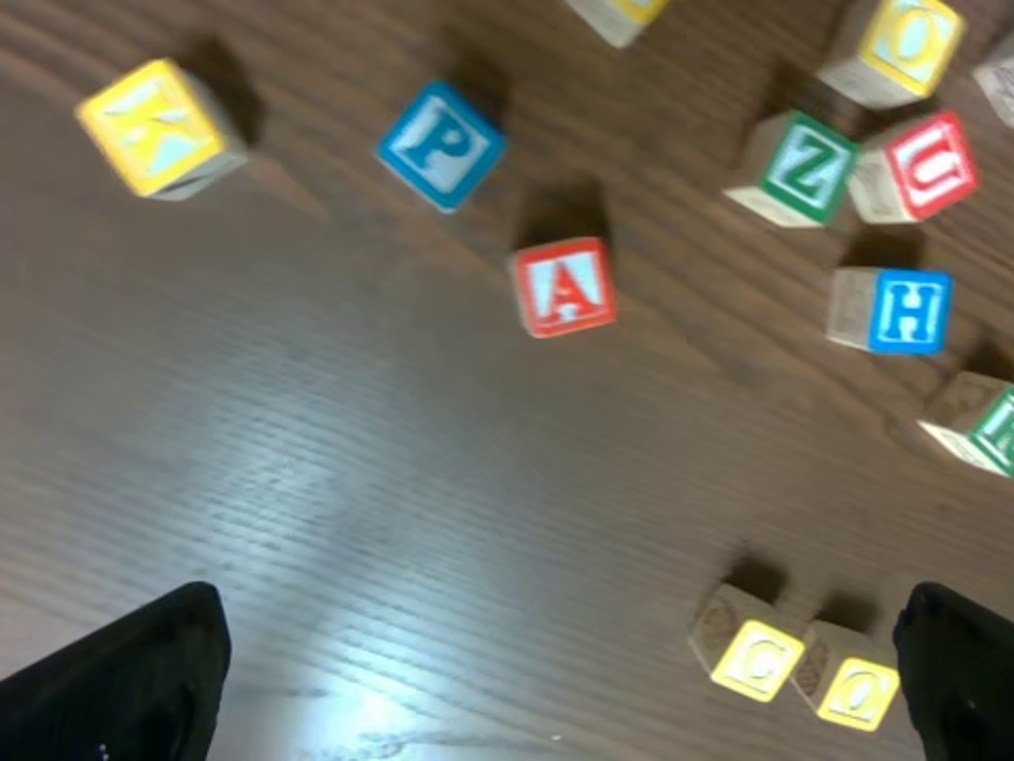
**Question:** Camera-wise, the wooden cube at (750, 654) or the blue-faced cube at (440, 149), which is closer?
**Answer:** The blue-faced cube.

**Question:** Camera-wise, the yellow cube at (155, 119) or the blue block at (911, 316), which is closer?
**Answer:** The yellow cube.

**Question:** Grasp planning: width of the blue-faced cube at (440, 149)? [cm]
**Answer:** 3.2cm.

**Question:** The blue-faced cube at (440, 149) from the yellow cube at (155, 119), distance? [cm]
**Answer:** 8.4cm.

